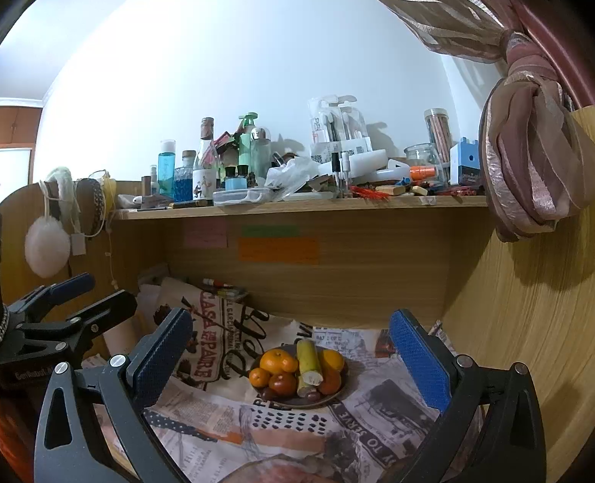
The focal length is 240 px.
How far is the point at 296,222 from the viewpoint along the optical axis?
538mm

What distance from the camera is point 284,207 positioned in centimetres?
31.8

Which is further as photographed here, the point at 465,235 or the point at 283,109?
the point at 283,109

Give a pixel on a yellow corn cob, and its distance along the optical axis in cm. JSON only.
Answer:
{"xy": [309, 361], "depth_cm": 36.5}

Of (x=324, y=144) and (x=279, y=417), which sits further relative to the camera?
(x=324, y=144)

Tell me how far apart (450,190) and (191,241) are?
618 millimetres

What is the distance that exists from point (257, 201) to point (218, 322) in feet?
1.03

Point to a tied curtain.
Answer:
(533, 176)

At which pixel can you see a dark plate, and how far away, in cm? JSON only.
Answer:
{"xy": [289, 401], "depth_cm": 33.0}

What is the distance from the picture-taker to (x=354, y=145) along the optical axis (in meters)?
0.43

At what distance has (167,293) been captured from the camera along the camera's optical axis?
0.50 metres

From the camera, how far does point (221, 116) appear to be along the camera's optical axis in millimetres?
552

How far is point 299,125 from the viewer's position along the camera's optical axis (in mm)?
514

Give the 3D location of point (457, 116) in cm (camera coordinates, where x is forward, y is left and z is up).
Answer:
(41.1, -38.9, 30.2)

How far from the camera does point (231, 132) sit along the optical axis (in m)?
0.55

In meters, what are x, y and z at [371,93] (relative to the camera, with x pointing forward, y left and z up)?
(0.461, -0.178, 0.351)

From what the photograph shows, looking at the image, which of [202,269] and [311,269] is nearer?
[311,269]

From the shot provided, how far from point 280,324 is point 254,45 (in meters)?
0.76

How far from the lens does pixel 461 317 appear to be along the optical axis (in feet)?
1.20

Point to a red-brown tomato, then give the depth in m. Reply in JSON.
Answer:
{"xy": [282, 382], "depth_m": 0.345}

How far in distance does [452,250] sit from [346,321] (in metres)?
0.30
